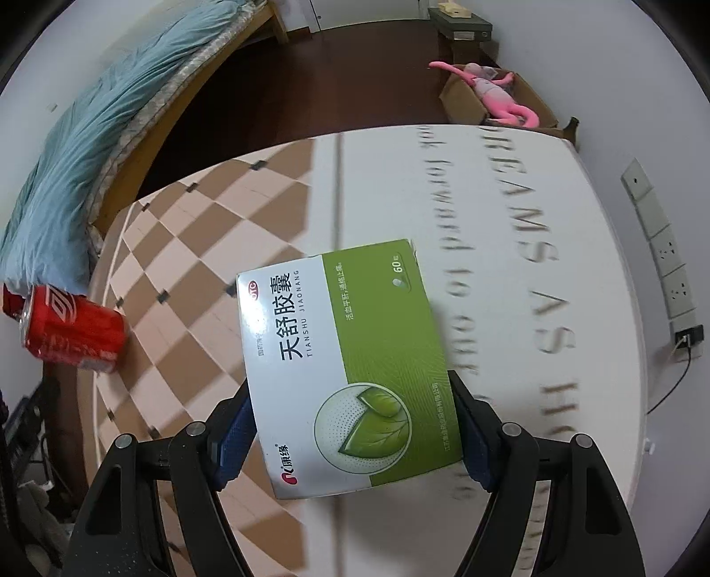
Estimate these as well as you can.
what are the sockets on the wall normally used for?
they're used to plug in electrical devices for power.

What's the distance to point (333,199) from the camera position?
0.189 m

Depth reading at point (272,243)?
0.188 m

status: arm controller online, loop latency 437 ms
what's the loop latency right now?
437 ms

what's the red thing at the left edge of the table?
a red drink can

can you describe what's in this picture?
a gripper is holding a green and white box above a table with a diamond pattern and lettering, with a red can, a bed and a pink toy around the room.

